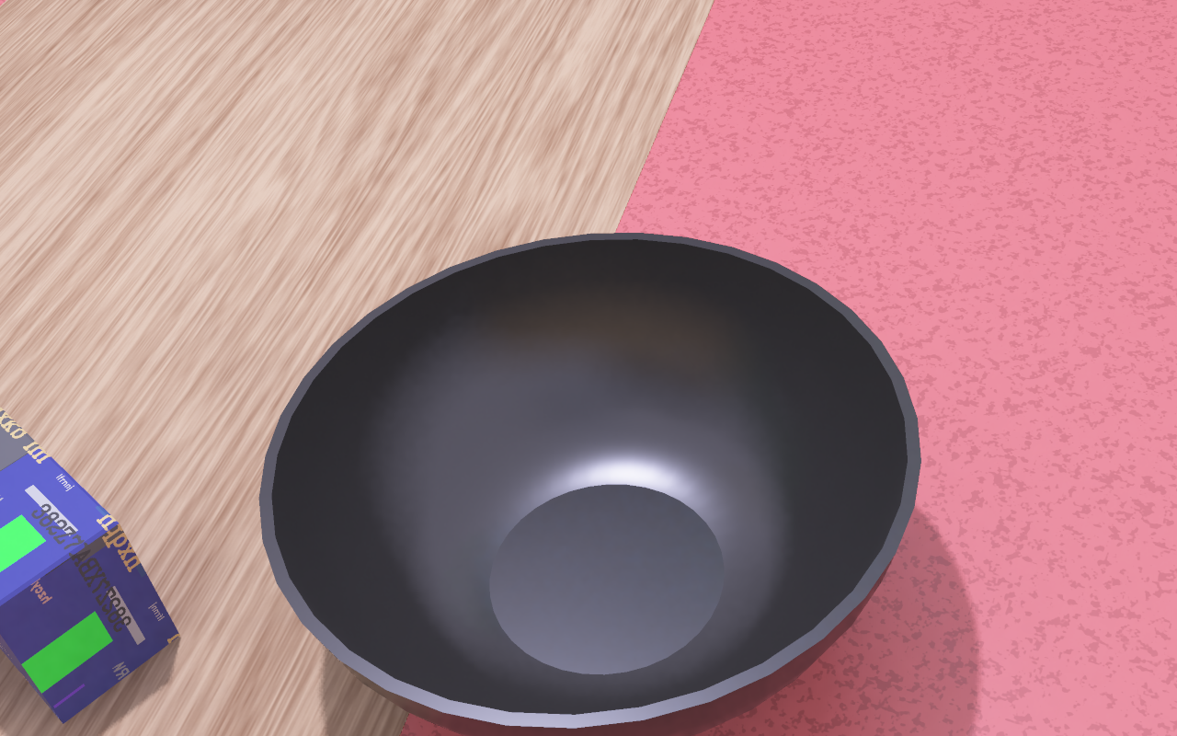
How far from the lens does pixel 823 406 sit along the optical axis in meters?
0.350

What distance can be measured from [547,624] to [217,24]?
0.376 meters

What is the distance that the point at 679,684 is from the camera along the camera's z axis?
1.067 ft

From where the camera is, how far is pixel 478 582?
1.168ft

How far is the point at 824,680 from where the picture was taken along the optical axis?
1.080ft

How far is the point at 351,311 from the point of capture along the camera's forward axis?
450 mm

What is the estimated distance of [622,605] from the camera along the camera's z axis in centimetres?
34.6

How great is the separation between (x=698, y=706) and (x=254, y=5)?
45.5 centimetres

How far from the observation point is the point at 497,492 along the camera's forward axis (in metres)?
0.376

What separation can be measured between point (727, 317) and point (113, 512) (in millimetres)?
188

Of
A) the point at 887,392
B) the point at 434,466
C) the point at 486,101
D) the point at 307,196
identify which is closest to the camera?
the point at 887,392

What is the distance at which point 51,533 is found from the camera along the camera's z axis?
326 mm

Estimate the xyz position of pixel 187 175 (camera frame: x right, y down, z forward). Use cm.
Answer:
(-15.5, -7.5, 52.0)

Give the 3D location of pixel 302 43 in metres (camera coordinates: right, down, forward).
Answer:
(-0.124, -0.141, 0.584)

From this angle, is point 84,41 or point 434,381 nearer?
point 434,381

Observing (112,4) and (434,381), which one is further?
(112,4)

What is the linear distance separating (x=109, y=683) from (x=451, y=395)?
11.7 cm
